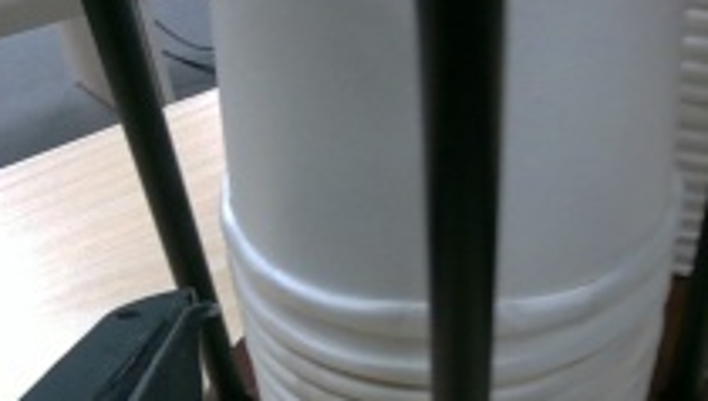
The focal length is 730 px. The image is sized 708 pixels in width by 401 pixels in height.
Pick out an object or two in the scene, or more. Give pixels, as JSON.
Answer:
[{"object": "black wire cup holder", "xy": [450, 382]}]

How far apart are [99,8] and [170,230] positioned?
0.124 ft

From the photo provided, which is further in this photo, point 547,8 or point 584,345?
point 584,345

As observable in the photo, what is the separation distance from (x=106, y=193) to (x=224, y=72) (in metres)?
0.187

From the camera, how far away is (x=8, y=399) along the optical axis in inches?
7.01

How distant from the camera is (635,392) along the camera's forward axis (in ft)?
0.384

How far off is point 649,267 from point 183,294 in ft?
0.211

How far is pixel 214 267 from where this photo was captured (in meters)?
0.215

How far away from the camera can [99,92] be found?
1898mm

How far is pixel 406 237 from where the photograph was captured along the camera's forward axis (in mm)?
88

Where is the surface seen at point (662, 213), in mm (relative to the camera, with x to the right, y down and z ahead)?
(45, 2, 103)

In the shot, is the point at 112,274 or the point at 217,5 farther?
the point at 112,274

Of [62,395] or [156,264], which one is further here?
[156,264]

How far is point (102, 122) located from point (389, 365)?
1.828 meters

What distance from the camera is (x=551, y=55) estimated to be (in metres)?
0.080

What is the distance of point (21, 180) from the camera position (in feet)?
0.895

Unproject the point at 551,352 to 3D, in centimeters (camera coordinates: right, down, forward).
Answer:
(2.7, 2.1, 9.6)

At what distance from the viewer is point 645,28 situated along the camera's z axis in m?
0.086
